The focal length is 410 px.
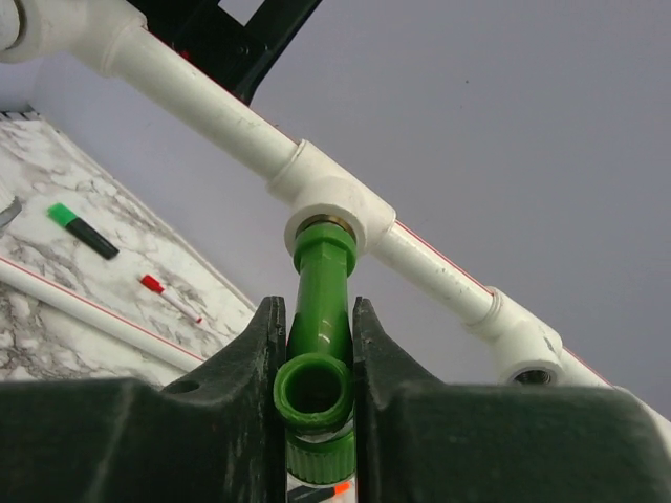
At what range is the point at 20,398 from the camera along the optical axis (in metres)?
0.032

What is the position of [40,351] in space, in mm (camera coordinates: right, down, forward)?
(-323, 105, 439)

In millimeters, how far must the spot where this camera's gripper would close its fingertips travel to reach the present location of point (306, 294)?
10

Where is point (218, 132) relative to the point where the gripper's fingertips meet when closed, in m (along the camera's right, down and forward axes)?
(-0.051, -0.077, 0.044)

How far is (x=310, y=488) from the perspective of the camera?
52.5cm

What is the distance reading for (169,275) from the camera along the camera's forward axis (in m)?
0.647

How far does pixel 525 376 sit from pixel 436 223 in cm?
38.8

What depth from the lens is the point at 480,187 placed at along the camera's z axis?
0.567 meters

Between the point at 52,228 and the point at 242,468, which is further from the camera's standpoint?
the point at 52,228

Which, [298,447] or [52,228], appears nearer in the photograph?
[298,447]

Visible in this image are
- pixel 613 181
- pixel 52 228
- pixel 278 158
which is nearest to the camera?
pixel 278 158

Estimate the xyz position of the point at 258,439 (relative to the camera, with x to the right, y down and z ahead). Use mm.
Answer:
(-17, 39, 85)

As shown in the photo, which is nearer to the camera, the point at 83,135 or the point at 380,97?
the point at 380,97

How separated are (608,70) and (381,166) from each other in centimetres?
29.7

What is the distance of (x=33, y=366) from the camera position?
42.5cm

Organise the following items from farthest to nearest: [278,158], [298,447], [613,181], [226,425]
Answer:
[613,181]
[278,158]
[298,447]
[226,425]

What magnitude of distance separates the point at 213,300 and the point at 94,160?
0.339 meters

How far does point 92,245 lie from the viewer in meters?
0.579

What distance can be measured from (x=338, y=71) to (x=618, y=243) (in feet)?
1.463

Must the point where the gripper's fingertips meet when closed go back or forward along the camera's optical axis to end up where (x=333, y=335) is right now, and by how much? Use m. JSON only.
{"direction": "back", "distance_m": 0.025}

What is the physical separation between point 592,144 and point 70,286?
68.3cm

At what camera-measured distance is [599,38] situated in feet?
1.545

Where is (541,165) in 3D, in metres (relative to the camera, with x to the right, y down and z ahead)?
(0.266, -0.117, 0.535)

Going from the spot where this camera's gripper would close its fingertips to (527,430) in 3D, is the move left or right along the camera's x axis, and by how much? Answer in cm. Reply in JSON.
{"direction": "right", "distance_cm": 2.0}

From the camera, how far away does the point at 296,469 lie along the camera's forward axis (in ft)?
0.379

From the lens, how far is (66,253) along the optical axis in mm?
548

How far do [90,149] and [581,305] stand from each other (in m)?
0.847
